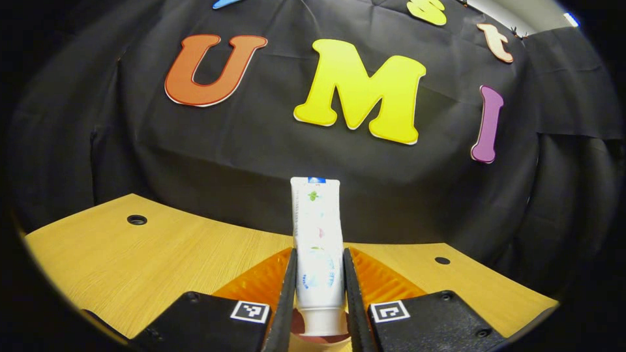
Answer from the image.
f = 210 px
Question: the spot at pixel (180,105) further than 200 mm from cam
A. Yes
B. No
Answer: A

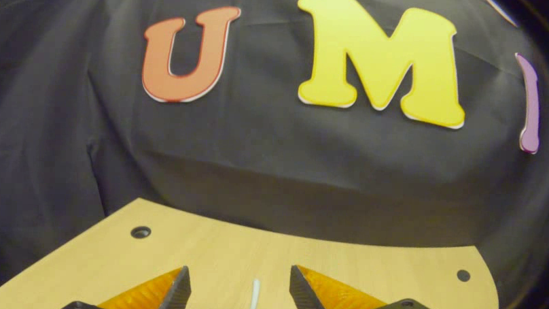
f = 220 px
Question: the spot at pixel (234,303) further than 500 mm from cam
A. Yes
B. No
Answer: B

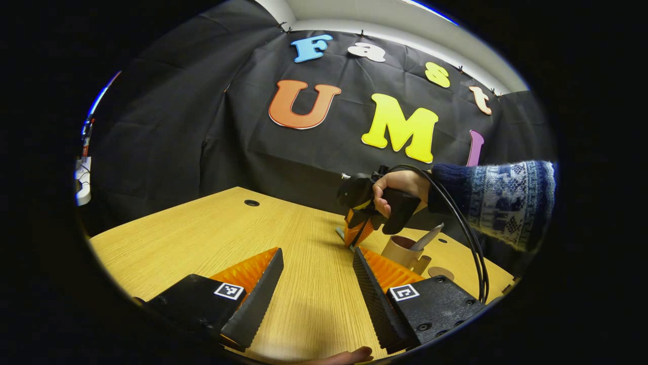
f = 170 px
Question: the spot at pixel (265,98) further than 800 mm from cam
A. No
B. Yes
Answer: A

